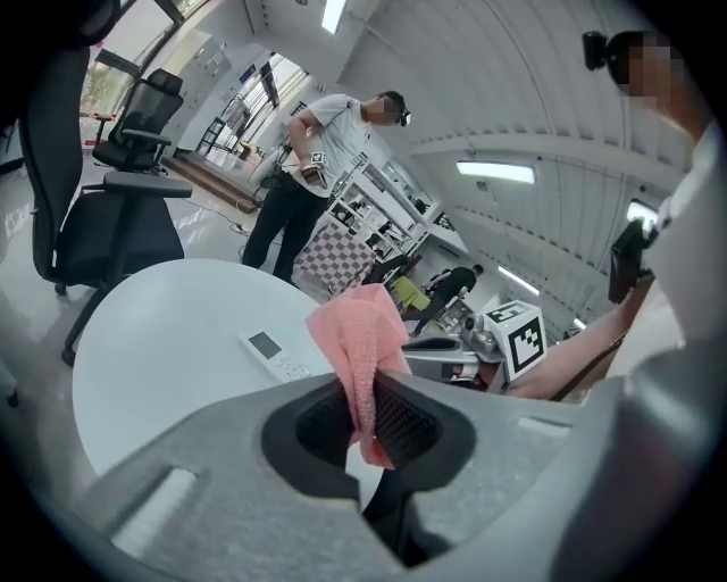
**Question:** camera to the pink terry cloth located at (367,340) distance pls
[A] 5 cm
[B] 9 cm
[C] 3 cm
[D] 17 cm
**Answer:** B

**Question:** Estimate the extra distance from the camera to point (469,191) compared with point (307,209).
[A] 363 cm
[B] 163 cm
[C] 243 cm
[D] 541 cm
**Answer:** B

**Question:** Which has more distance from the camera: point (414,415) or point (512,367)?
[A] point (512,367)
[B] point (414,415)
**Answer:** A

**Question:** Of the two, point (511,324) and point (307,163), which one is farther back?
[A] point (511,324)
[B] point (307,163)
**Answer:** B

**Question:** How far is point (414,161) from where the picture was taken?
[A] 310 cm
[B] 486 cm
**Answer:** A

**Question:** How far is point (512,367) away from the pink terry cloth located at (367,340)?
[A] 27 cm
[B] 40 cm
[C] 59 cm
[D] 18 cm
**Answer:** D

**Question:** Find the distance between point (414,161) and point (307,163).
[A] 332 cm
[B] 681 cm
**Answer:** A

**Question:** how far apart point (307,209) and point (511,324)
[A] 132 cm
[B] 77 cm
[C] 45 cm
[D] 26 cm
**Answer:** A

